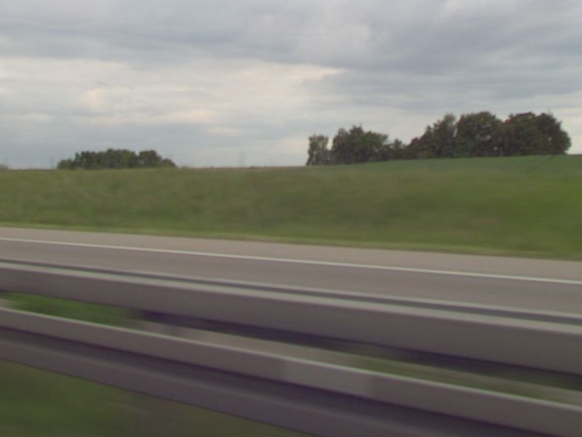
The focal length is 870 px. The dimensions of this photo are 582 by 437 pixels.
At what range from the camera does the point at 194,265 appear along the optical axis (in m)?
18.4

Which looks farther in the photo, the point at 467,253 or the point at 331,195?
the point at 331,195

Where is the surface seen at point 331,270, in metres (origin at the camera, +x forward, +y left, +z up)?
(17.23, -0.79, -0.98)

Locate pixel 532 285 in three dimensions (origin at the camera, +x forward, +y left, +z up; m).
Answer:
(14.93, -4.07, -1.07)

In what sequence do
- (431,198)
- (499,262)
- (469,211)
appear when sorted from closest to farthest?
(499,262)
(469,211)
(431,198)

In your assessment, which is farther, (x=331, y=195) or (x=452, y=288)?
(x=331, y=195)

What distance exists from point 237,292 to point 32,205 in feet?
88.2

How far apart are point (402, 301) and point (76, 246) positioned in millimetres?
13165

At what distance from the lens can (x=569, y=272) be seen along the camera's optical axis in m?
16.5

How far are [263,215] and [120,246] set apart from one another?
7.67m

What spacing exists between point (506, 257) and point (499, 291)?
5.51 metres

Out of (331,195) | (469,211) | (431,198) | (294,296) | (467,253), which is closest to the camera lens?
(294,296)

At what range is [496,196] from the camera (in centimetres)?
2686

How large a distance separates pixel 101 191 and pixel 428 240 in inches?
788

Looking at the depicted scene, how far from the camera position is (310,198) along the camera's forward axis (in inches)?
1212

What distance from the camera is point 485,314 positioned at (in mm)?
11629

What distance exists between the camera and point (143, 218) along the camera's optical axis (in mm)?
32618

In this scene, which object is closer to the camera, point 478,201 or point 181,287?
point 181,287

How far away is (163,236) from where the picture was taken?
2707cm

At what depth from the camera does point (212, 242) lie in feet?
81.2

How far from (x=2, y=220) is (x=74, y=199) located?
11.4 feet

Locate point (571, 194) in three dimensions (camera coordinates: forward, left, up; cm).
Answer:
(2647, -843, 72)

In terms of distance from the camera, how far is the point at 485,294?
1359 cm
